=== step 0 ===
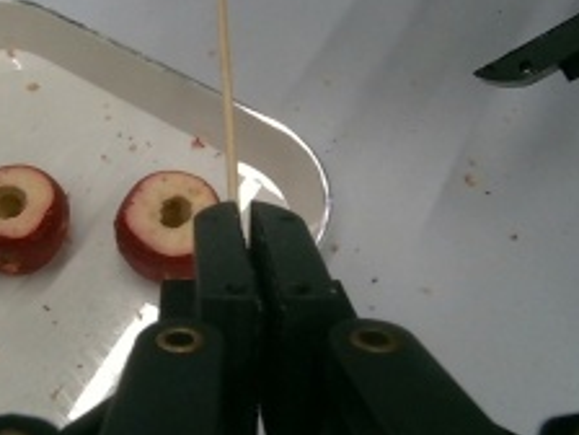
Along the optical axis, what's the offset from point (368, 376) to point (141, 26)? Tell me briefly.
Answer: Around 14.7 cm, I think.
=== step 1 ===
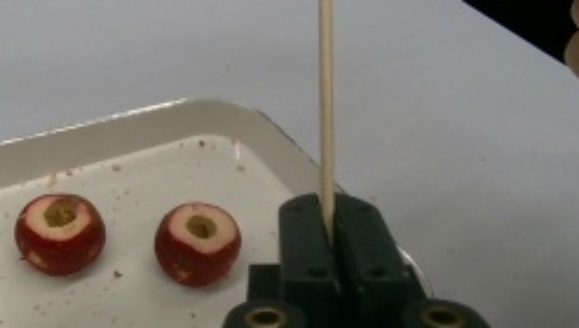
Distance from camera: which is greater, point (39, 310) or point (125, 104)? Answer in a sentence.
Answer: Point (125, 104) is the farther one.
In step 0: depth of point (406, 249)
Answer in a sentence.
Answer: It's 18.3 cm away.
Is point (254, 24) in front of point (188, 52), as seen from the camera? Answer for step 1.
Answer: no
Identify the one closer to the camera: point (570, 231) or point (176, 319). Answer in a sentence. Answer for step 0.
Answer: That's point (176, 319).
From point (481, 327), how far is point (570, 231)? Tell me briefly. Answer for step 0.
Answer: Approximately 4.9 cm.
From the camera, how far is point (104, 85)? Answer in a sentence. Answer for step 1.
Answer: The depth is 26.6 cm.
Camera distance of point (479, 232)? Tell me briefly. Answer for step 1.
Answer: 25.4 cm or so.
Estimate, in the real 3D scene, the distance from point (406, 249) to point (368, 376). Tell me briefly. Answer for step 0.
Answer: 12.1 cm or so.
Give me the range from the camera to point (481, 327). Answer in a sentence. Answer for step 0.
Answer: It's roughly 17.4 cm from the lens.
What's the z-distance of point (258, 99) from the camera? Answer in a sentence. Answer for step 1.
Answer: I'd say 29.4 cm.
